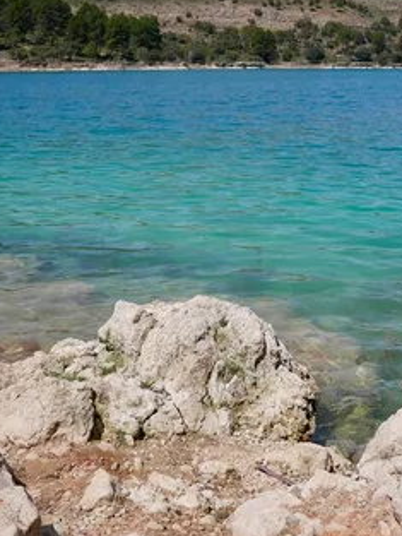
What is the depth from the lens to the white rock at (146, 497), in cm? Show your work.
Opposite edges: (132, 487), (166, 512)
True size across the view ≈ 32.4 cm
Size in pixels = √((166 - 132)² + (512 - 487)²) = 42 px
Focal length ≈ 680 px
Depth = focal length × true size / size in pixels = 680 × 32.4 / 42 = 524.6 cm
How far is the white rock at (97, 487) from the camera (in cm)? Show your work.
Opposite edges: (105, 470), (84, 510)
True size across the view ≈ 34.6 cm
Size in pixels = √((105 - 84)² + (510 - 470)²) = 45 px
Depth = focal length × true size / size in pixels = 680 × 34.6 / 45 = 522.8 cm
